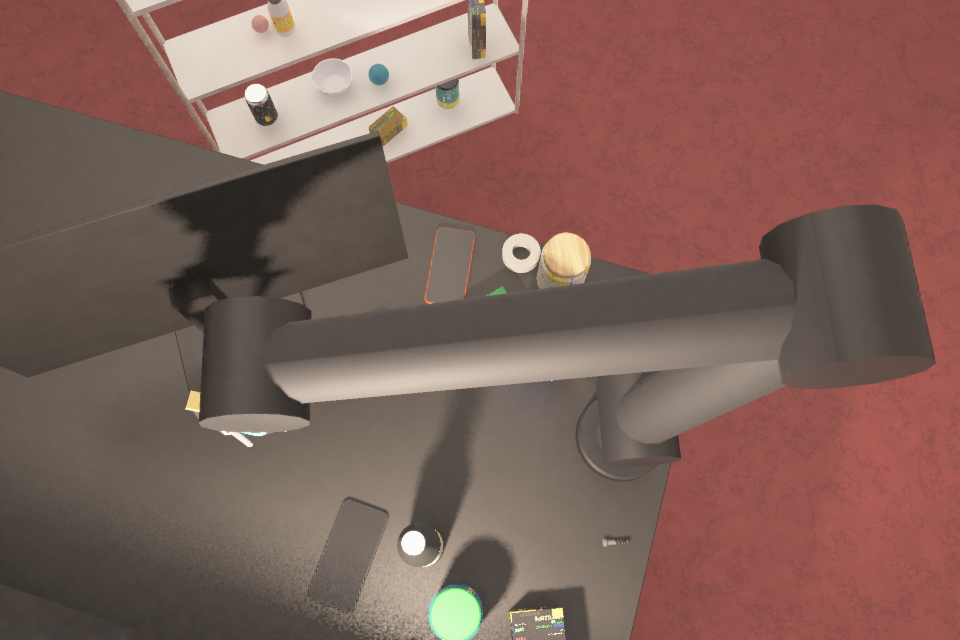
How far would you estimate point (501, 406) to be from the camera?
4.266ft

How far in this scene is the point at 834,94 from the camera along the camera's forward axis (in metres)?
2.545

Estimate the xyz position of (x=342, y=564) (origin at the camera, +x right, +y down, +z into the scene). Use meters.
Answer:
(-0.213, 0.378, 1.219)

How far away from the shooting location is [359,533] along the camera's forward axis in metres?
1.232

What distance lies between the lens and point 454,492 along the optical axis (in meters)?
1.259

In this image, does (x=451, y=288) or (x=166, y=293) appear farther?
(x=451, y=288)

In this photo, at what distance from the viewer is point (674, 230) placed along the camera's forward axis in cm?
240.4

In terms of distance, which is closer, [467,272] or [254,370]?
[254,370]

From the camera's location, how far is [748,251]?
2384 millimetres

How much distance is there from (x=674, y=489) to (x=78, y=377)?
1528mm

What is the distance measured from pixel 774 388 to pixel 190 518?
92.5 centimetres

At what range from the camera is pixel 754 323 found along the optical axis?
2.020 feet

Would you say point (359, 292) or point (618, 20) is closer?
point (359, 292)

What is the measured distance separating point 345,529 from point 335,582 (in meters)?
0.080

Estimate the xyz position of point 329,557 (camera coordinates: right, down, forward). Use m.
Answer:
(-0.233, 0.368, 1.222)

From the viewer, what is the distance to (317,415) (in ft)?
4.251

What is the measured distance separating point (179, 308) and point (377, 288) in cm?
37.4

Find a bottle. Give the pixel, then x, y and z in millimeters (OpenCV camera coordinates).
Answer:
[420,545], at (-76, 290, 1013)
